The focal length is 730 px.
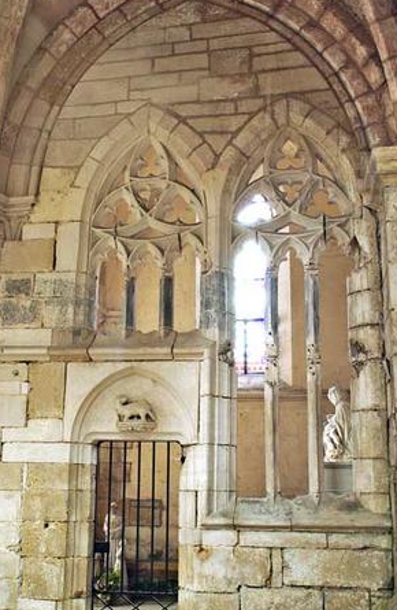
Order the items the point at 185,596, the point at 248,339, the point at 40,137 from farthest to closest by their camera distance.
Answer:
1. the point at 248,339
2. the point at 40,137
3. the point at 185,596

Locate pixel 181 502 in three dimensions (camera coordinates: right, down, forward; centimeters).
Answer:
(-12, 144, 528)

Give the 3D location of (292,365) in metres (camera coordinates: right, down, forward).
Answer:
(1.23, 0.79, 9.61)

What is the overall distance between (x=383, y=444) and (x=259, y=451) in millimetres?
4653

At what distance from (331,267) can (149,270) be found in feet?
8.22

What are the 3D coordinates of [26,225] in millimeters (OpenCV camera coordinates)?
(-1380, -637, 5875)

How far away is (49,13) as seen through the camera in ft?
19.2

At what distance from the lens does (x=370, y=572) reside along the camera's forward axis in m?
4.80

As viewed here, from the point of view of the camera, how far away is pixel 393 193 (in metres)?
4.80

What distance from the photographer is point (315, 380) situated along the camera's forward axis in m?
5.43

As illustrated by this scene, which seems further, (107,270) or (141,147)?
(107,270)

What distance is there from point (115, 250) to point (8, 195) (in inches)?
37.7

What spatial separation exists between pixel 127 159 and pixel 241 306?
427 centimetres

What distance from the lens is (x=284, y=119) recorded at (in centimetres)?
582

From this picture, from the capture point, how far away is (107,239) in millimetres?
5947

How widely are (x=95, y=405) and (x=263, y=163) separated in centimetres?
233

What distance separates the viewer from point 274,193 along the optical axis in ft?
19.2

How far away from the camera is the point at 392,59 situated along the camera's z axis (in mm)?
5046

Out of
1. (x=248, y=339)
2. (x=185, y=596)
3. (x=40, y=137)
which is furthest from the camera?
(x=248, y=339)

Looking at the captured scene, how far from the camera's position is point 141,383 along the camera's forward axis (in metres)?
5.56

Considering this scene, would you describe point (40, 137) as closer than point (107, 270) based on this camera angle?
Yes

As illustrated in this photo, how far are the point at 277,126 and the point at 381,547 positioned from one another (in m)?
3.24

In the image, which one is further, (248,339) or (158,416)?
(248,339)
